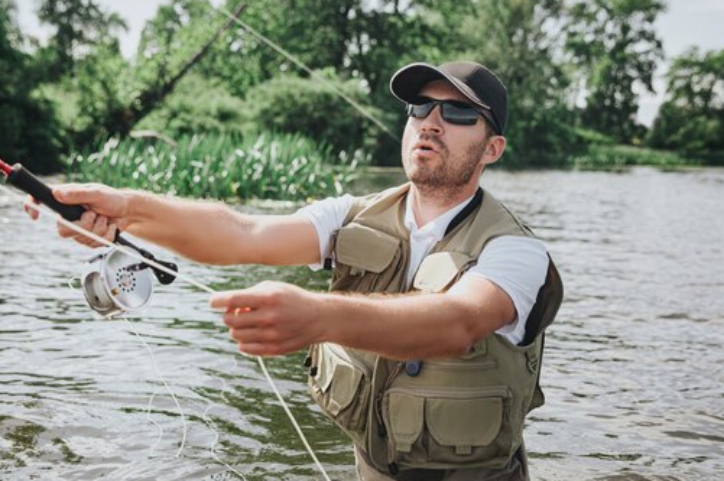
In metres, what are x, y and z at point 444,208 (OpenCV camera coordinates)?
(0.29, -0.11, 2.86)

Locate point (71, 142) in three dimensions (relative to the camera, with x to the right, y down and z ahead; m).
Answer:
(-9.38, -3.17, 26.02)

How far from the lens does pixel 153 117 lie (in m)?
29.3

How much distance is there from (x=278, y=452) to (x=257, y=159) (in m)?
12.3

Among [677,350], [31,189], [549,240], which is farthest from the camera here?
[549,240]

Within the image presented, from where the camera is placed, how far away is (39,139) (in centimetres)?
2534

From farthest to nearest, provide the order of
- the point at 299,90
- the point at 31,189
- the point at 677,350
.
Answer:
1. the point at 299,90
2. the point at 677,350
3. the point at 31,189

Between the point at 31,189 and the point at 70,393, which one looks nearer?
the point at 31,189

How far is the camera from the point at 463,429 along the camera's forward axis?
2563 mm

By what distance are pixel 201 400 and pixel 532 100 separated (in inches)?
2083

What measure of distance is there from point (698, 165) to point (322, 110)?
162 ft

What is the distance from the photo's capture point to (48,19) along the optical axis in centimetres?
7237

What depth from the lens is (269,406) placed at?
547 cm

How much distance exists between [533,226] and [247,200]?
575 centimetres

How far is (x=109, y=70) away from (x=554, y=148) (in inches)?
1453

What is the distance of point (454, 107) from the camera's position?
285 centimetres

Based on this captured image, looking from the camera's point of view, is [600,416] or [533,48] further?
[533,48]

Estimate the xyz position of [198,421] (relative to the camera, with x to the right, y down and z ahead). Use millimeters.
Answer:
(-1028, 1137, 5108)

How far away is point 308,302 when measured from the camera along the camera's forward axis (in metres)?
1.81

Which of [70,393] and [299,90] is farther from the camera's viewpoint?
[299,90]

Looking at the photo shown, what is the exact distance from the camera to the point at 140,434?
4797 millimetres

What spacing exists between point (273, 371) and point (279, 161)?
1118 centimetres

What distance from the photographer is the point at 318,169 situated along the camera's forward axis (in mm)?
17723
